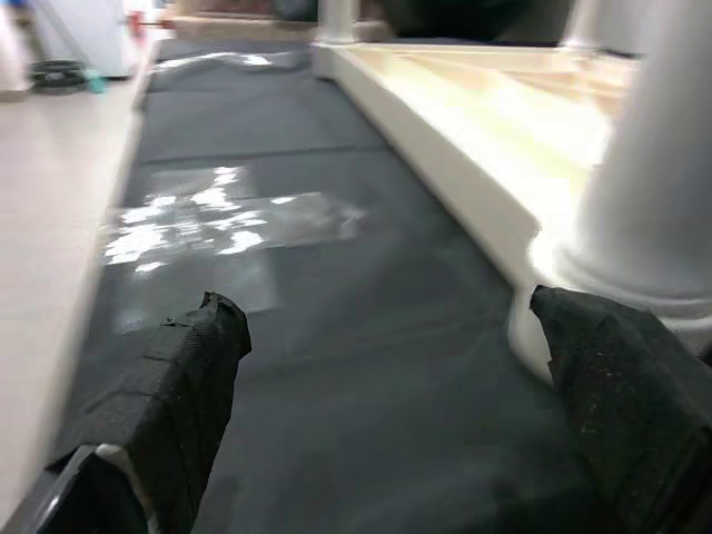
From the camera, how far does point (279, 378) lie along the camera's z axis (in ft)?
0.569

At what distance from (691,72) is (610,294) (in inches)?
2.44

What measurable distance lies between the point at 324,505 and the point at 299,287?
0.108 metres

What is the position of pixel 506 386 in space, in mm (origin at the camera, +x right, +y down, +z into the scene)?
(56, 47, 176)

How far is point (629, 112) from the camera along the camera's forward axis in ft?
0.422

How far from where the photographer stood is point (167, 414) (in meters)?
0.066

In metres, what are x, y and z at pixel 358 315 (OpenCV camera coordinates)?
(-0.001, 0.022, 0.208)

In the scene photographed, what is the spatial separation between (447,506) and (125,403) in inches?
4.27

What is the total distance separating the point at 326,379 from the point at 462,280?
0.307 ft

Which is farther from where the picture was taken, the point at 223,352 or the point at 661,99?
the point at 661,99

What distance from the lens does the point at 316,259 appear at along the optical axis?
0.242 metres

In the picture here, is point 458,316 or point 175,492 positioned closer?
point 175,492

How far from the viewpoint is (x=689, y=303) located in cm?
13.1

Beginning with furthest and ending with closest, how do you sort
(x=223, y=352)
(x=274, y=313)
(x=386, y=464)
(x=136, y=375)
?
1. (x=274, y=313)
2. (x=386, y=464)
3. (x=223, y=352)
4. (x=136, y=375)

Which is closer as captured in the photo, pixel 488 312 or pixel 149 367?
pixel 149 367

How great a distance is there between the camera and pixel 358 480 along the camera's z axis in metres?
0.142

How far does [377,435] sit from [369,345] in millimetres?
44

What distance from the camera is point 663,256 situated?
12.9 cm

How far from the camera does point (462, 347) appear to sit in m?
0.193

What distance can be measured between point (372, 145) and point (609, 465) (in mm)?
350

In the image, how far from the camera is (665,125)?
0.386 ft

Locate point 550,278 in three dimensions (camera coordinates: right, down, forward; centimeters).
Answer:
(6.4, 0.4, 15.5)

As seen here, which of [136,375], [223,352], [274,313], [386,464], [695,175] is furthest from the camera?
[274,313]
